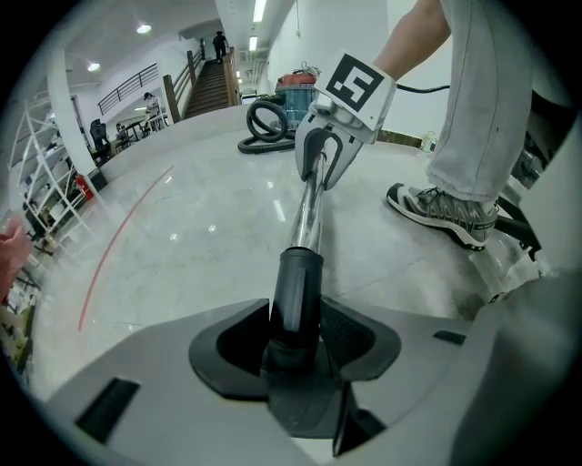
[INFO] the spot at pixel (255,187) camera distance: 36.6 centimeters
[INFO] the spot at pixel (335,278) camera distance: 18.7 centimeters
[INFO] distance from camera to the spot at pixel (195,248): 23.0 centimeters
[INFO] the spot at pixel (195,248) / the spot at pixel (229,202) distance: 14.3 centimeters
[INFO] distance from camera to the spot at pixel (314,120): 17.6 centimeters
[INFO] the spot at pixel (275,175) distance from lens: 41.6 centimeters
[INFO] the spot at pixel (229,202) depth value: 32.4 centimeters
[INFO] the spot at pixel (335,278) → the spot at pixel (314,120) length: 24.1 centimeters
